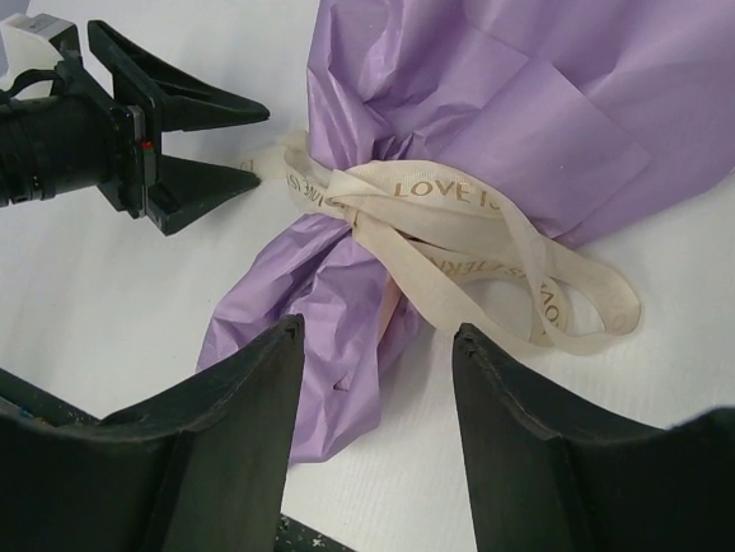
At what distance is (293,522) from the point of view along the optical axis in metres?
0.32

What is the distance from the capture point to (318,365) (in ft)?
0.89

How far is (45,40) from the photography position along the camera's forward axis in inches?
12.91

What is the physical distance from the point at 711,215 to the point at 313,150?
202 mm

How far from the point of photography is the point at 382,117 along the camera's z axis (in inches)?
10.57

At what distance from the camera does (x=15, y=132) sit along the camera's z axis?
10.90 inches

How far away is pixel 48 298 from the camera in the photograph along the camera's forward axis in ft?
1.65

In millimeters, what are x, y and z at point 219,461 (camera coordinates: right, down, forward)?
(-22, 28, 76)

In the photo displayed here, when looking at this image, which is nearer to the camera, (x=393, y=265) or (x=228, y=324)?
(x=393, y=265)

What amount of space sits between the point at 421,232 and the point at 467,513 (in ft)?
0.52

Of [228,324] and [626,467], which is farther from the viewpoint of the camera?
[228,324]

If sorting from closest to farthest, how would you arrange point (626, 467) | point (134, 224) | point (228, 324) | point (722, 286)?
point (626, 467) → point (722, 286) → point (228, 324) → point (134, 224)

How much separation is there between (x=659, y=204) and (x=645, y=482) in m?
0.19

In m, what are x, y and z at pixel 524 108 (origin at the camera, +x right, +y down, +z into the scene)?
(0.064, -0.068, 0.199)

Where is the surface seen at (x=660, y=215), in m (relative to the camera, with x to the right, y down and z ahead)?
(0.148, -0.031, 0.245)

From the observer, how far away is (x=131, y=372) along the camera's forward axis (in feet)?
1.38

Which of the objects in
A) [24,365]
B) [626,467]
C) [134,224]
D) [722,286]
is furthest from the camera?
[24,365]

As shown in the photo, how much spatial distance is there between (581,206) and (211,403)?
0.603 ft

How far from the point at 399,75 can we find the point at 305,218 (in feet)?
0.30

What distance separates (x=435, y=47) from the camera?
0.26 meters

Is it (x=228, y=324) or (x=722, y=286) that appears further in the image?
(x=228, y=324)

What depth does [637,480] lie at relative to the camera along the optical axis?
0.05 meters

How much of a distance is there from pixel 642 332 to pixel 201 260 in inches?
12.53
